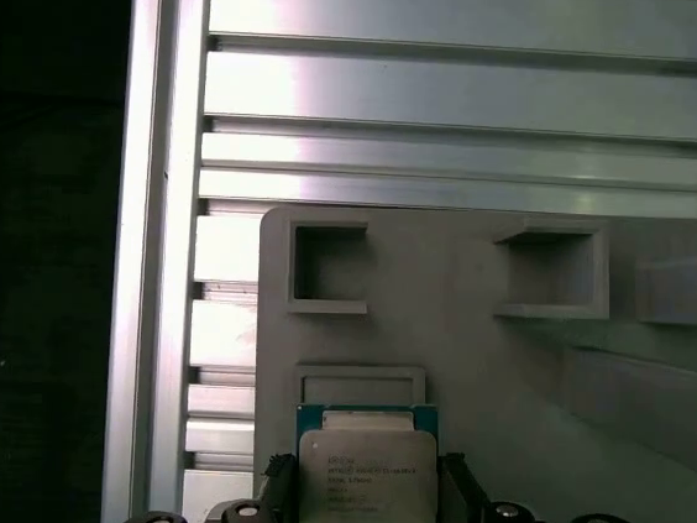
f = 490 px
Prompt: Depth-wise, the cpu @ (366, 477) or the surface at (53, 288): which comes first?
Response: cpu @ (366, 477)

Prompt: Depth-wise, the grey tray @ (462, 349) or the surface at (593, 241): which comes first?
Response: surface at (593, 241)

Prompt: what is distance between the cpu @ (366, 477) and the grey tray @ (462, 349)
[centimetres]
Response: 9.3

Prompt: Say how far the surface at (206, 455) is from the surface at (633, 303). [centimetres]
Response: 21.2

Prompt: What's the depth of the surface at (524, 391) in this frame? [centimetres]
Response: 22.5

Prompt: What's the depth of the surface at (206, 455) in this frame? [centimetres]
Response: 22.6

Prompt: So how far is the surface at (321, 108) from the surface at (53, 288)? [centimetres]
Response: 103.2

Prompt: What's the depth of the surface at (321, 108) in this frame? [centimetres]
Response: 23.7

